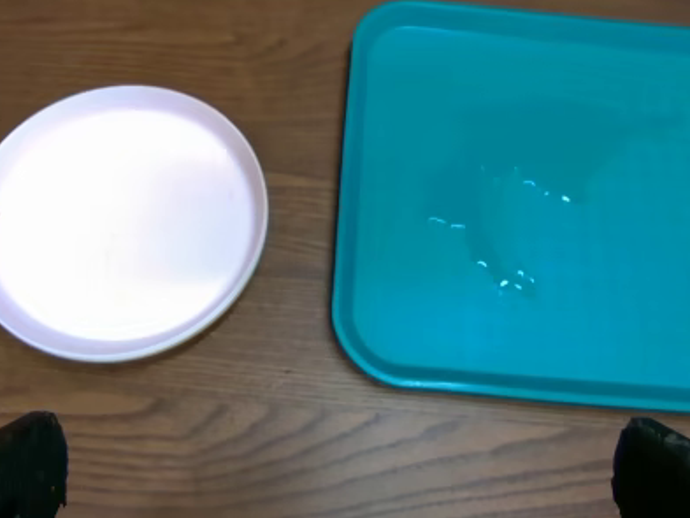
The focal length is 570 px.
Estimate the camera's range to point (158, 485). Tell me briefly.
It's 0.324 m away.

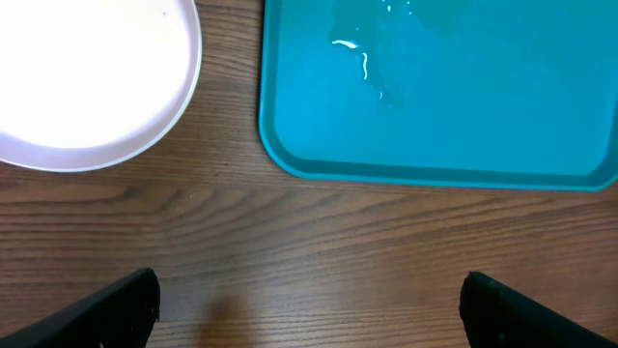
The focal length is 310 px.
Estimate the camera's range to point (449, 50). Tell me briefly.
It's 0.297 m away.

